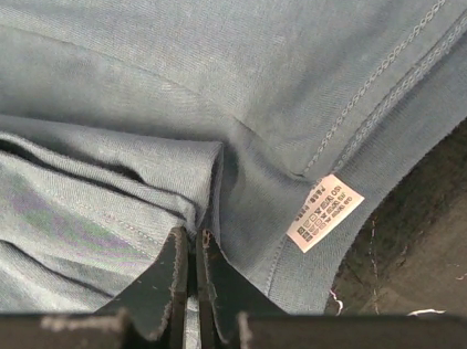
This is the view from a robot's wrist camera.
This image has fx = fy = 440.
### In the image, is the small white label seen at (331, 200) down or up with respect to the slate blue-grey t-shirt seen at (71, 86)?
down

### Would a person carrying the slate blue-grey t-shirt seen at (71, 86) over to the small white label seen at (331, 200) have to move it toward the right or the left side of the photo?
right

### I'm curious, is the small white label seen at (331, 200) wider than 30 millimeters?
nope

